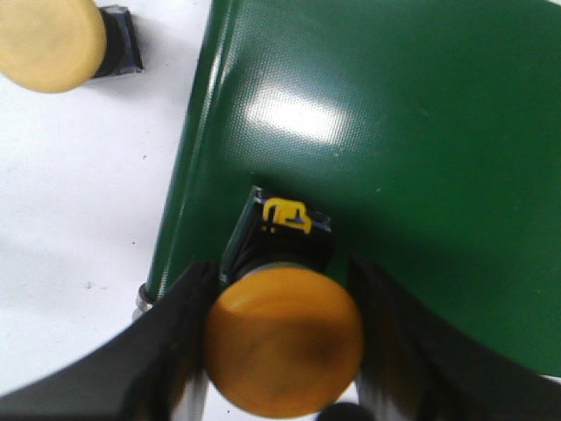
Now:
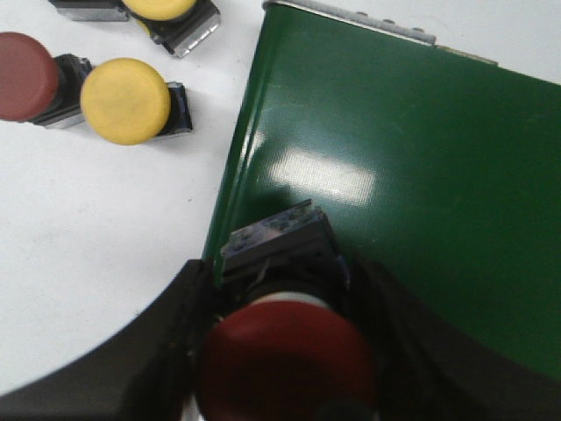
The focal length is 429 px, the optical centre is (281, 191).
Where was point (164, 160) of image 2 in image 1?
[110, 106]
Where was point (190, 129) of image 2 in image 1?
[140, 68]
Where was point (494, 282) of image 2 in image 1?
[500, 254]
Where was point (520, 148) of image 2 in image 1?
[543, 98]
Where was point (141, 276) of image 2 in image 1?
[91, 245]
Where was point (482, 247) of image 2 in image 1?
[490, 215]
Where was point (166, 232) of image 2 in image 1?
[118, 194]
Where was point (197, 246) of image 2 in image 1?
[157, 209]
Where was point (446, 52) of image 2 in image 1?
out of view
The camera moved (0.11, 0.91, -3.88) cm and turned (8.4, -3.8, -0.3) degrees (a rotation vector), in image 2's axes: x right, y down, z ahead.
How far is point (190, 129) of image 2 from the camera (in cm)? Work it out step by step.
In image 1: (140, 68)
Lens distortion: small
With the camera's turn undone = (140, 68) rotated by (-8.4, 3.8, 0.3) degrees = (175, 135)
Disparity in x = 175 - 190 = -15 px
Pixels from centre = 175 - 281 = -106 px
Depth = (focal length × move right - pixels from centre × move ahead) / disparity = (429 × 0.11 - (-106) × (-3.88)) / (-15) = (47.19 - 411.28) / (-15) = -364.09 / (-15) = 24.3 cm
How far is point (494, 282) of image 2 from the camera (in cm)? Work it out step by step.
In image 1: (500, 254)
Lens distortion: small
With the camera's turn undone = (500, 254) rotated by (-8.4, 3.8, 0.3) degrees = (545, 325)
Disparity in x = 545 - 494 = 51 px
Pixels from centre = 545 - 281 = 264 px
Depth = (focal length × move right - pixels from centre × move ahead) / disparity = (429 × 0.11 - 264 × (-3.88)) / 51 = (47.19 - (-1024.32)) / 51 = 1071.51 / 51 = 21.0 cm
